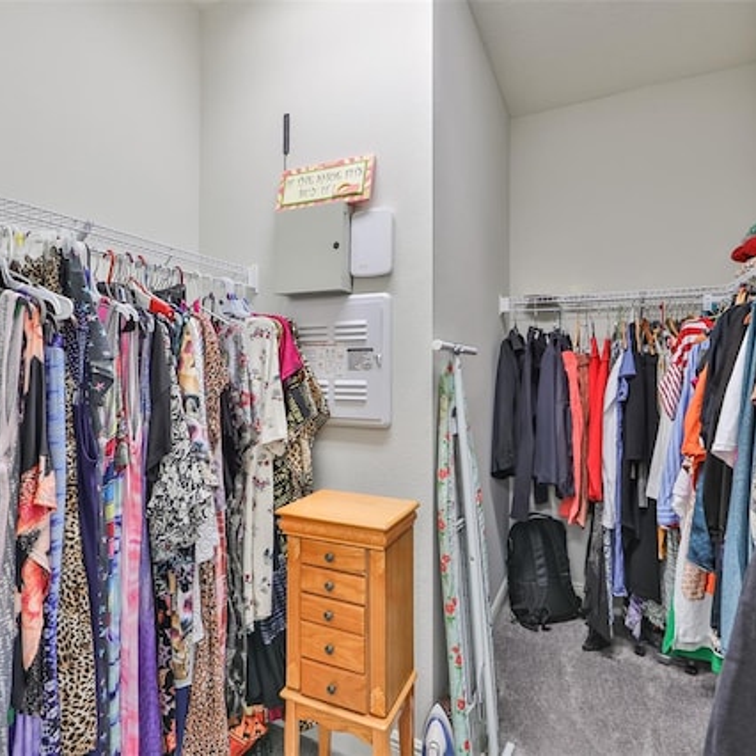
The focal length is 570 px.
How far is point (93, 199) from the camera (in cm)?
203.4
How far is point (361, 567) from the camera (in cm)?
163.2
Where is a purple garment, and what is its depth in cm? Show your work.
Location: (91, 538)
Edges: (84, 400), (102, 733)
Span in pixels = sqrt((102 - 84)**2 + (733 - 400)**2) = 333 px
Actual span ~ 84.0 cm
Distance = focal length * actual span / span in pixels = 570 * 84.0 / 333 = 143.8 cm
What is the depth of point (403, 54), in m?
2.00
